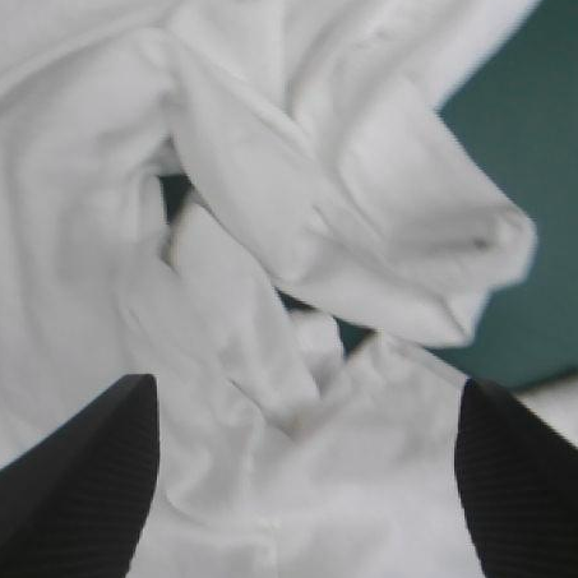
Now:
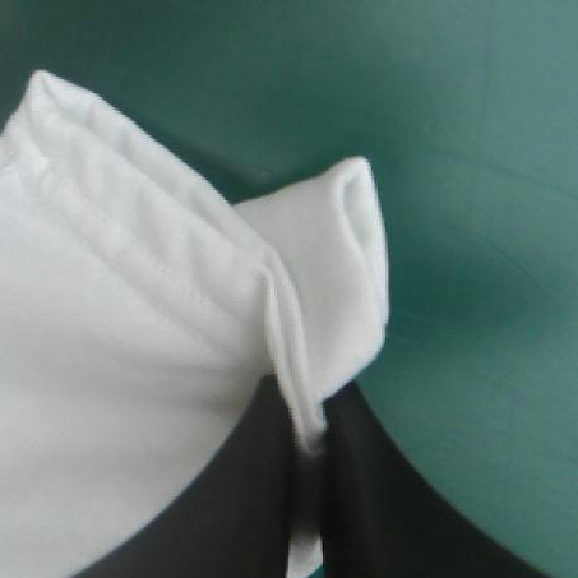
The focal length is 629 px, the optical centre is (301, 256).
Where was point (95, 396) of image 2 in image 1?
out of view
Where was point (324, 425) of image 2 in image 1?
on the gripper
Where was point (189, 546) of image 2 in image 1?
on the gripper
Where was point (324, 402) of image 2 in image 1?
on the gripper
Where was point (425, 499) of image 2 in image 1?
on the gripper
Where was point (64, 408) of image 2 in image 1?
out of view
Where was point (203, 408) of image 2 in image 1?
out of view
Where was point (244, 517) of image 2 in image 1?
on the gripper
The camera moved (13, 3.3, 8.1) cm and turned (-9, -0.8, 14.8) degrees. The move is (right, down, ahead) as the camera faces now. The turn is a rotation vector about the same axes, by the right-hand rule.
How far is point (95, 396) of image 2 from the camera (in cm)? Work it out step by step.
Match in image 1: out of view, so can't triangulate
Depth ≈ 13.9 cm
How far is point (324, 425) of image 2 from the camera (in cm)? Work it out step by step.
Match in image 1: it moves with the camera, so can't triangulate
Depth ≈ 10.1 cm
